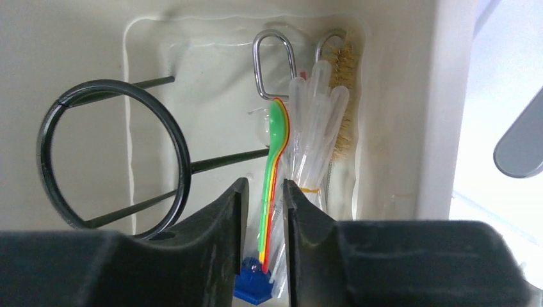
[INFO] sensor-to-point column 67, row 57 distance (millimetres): 162
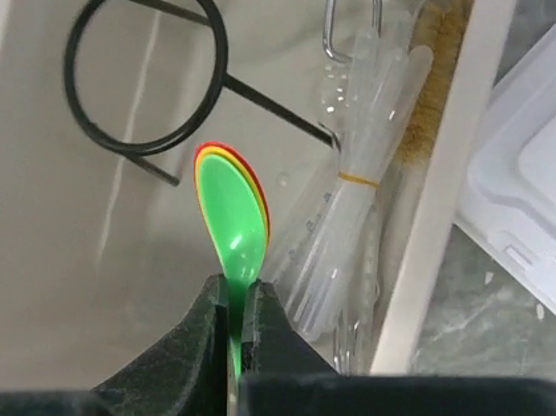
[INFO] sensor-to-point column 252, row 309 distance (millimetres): 119
